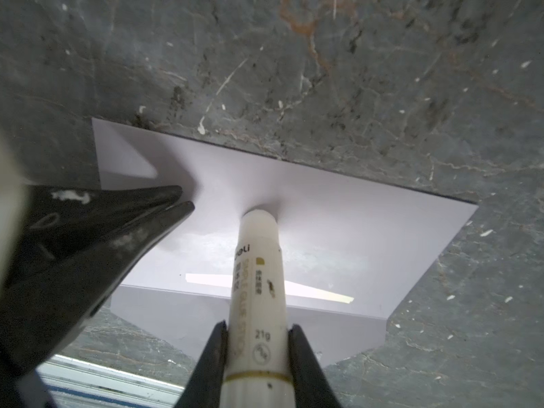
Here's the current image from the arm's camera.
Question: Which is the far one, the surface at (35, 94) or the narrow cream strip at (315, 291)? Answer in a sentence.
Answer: Of the surface at (35, 94) and the narrow cream strip at (315, 291), the one sitting further away is the narrow cream strip at (315, 291).

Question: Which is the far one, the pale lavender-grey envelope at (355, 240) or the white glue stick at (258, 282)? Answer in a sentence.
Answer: Of the pale lavender-grey envelope at (355, 240) and the white glue stick at (258, 282), the one sitting further away is the pale lavender-grey envelope.

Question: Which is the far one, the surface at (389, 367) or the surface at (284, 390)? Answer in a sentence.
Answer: Of the surface at (389, 367) and the surface at (284, 390), the one sitting further away is the surface at (389, 367).

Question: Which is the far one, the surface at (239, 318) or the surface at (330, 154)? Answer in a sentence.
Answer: Of the surface at (239, 318) and the surface at (330, 154), the one sitting further away is the surface at (330, 154).

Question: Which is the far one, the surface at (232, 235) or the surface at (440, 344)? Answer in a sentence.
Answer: Of the surface at (232, 235) and the surface at (440, 344), the one sitting further away is the surface at (440, 344).

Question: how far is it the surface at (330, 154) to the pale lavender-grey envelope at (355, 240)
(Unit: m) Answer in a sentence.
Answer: The 3D distance between the surface at (330, 154) and the pale lavender-grey envelope at (355, 240) comes to 0.061 m.

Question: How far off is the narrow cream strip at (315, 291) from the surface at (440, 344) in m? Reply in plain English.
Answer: Straight-line distance, the surface at (440, 344) to the narrow cream strip at (315, 291): 0.154 m.

